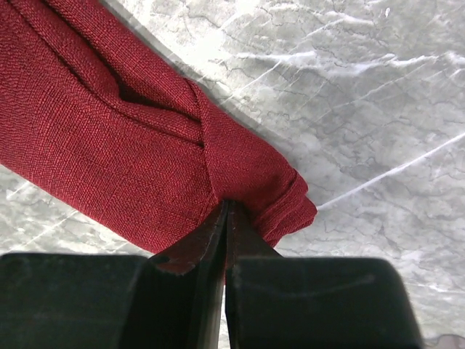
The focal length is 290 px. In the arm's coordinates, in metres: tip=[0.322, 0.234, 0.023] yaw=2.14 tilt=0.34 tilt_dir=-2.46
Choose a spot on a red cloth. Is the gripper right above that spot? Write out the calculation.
Red cloth: at (105, 129)
Going straight down, the gripper lands at: (229, 195)
Offset right in the picture ≈ -0.049 m
Offset up in the picture ≈ 0.047 m
Picture right, in the arm's axes = (cos(yaw), sin(yaw)) = (cos(2.14), sin(2.14)) = (-0.539, 0.842)
Picture up, in the arm's axes = (-sin(yaw), cos(yaw)) = (-0.842, -0.539)
Move = offset right × picture right + offset up × picture up = -0.049 × (-0.539, 0.842) + 0.047 × (-0.842, -0.539) = (-0.013, -0.067) m
New position = tip + move = (0.322, 0.234) + (-0.013, -0.067) = (0.309, 0.167) m
Length of the move = √((-0.013)² + (-0.067)²) = 0.068 m
Lined up (within 0.02 m)? 0.068 ≥ 0.02, so no
